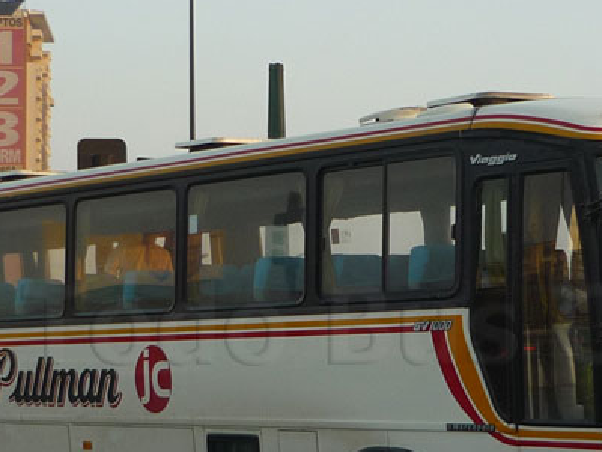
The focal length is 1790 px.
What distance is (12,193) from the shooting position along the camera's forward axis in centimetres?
1533

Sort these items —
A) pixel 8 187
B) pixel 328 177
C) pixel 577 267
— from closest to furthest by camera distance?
pixel 577 267
pixel 328 177
pixel 8 187

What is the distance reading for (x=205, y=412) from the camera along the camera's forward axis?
1293cm

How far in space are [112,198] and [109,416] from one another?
1704 mm

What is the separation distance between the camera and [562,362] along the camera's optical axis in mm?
10090

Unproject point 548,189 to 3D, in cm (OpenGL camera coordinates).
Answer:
(143, 21, -1031)

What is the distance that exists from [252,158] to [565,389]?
351 cm

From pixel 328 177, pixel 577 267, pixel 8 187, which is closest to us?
pixel 577 267

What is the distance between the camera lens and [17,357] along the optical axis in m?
14.9

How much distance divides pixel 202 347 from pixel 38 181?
2.97 metres

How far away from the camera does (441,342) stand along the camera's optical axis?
1089 cm

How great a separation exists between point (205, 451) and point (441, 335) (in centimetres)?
276

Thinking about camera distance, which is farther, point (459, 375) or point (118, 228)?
point (118, 228)

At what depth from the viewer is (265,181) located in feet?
41.1

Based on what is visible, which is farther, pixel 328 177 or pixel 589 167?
pixel 328 177

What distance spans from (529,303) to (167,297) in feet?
12.4

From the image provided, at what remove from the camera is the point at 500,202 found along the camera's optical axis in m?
10.6

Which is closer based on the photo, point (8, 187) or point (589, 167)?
point (589, 167)

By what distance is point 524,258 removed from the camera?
10.4 m

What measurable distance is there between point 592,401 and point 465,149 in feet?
6.28

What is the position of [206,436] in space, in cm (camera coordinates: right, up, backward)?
(-68, -152, -1294)

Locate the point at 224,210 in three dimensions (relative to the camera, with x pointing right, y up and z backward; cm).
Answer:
(-54, 11, -1286)

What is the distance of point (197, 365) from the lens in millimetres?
12947
